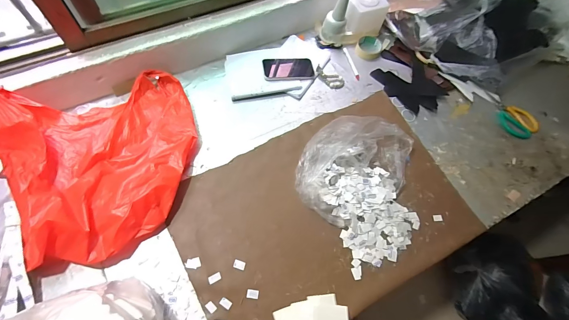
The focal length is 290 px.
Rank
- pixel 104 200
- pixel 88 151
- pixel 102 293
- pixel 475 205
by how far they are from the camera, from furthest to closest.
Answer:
pixel 475 205 → pixel 88 151 → pixel 104 200 → pixel 102 293

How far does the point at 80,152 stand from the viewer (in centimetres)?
68.3

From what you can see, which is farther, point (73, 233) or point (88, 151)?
point (88, 151)

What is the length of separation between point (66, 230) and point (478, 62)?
1.179m

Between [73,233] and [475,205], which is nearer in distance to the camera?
[73,233]

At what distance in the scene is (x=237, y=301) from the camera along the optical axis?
60.3 cm

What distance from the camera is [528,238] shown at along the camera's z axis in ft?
5.472

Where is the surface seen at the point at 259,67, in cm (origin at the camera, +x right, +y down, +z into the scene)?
(-7.6, -28.2, 87.0)

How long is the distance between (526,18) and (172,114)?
3.631 ft

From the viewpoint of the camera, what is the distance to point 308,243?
26.64 inches

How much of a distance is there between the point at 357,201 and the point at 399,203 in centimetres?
11.9

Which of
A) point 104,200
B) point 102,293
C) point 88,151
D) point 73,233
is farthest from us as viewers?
point 88,151

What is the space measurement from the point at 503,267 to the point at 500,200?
2.141 feet

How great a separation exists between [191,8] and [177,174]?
0.462 m

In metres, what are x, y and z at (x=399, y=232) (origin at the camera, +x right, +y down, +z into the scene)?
(0.280, 0.175, 0.696)

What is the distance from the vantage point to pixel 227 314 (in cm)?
59.1

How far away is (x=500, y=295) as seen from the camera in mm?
1194

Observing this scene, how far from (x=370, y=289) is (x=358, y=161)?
305 mm

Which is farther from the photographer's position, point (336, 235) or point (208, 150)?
point (208, 150)

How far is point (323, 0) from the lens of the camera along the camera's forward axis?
3.016 ft

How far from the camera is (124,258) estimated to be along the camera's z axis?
622mm

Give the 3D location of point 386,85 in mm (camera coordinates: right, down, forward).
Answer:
(323, -235, 910)

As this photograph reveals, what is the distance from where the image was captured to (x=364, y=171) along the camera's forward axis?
2.438 feet
